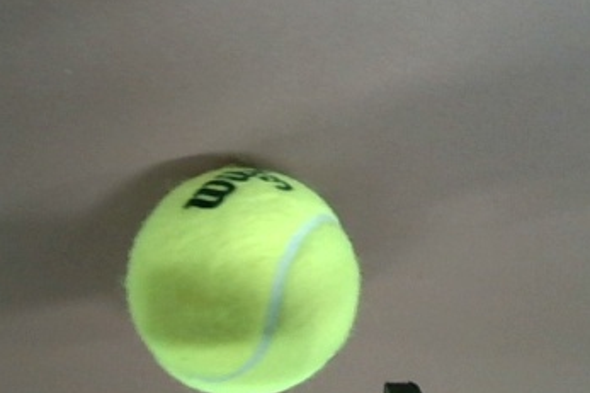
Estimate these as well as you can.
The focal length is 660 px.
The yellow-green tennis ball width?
6.6cm
